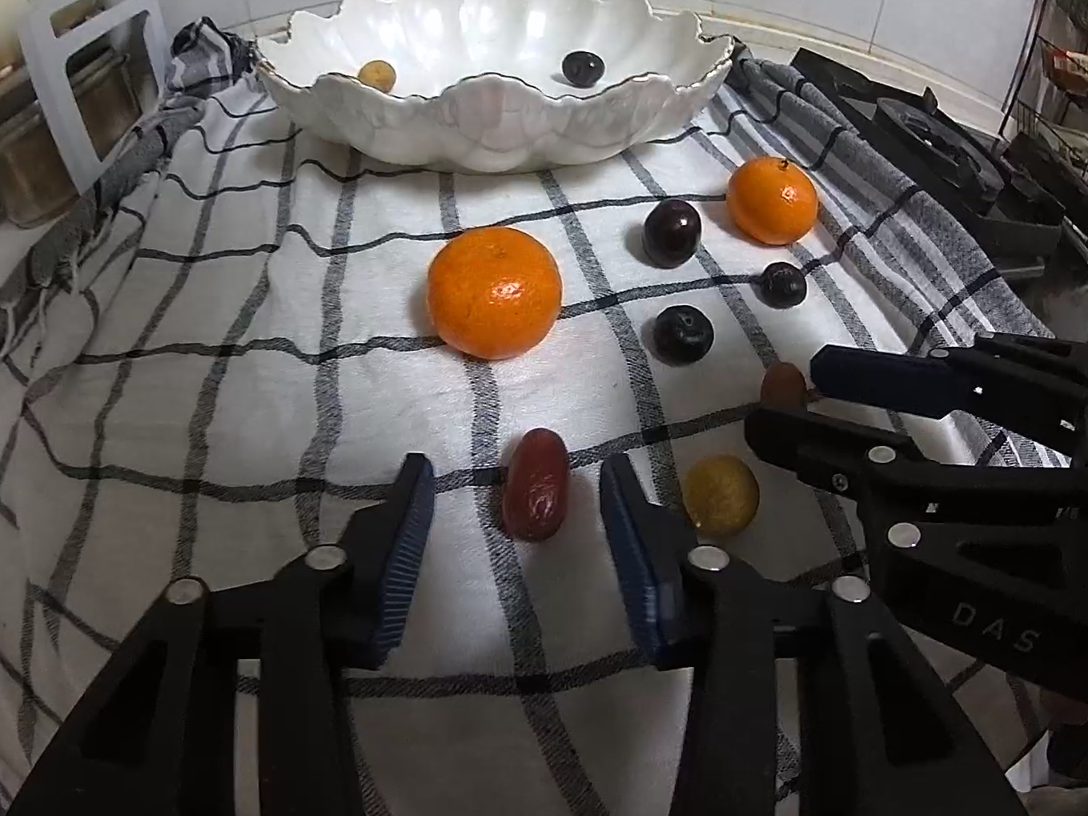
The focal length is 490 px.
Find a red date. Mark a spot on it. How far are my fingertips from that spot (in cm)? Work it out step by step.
Where the fingertips would meet: pixel (514, 468), depth ≈ 13.1 cm
Red date: pixel (535, 495), depth ≈ 12.2 cm
Ahead = object depth - fingertip depth = 12.2 - 13.1 = -0.9 cm
Right of the fingertips ≈ 0.5 cm
Down from the fingertips ≈ 0.5 cm
Straight-line distance = sqrt(ahead^2 + right^2 + down^2) = sqrt((-0.9)^2 + 0.5^2 + 0.5^2) = 1.1 cm
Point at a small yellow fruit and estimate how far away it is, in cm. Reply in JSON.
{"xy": [722, 493], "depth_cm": 11.7}
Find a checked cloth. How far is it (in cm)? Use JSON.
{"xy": [242, 397], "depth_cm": 15.2}
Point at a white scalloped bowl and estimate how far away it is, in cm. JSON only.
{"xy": [490, 117], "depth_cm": 17.4}
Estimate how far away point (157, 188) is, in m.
0.232
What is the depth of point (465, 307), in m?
0.147
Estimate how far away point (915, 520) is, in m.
0.068
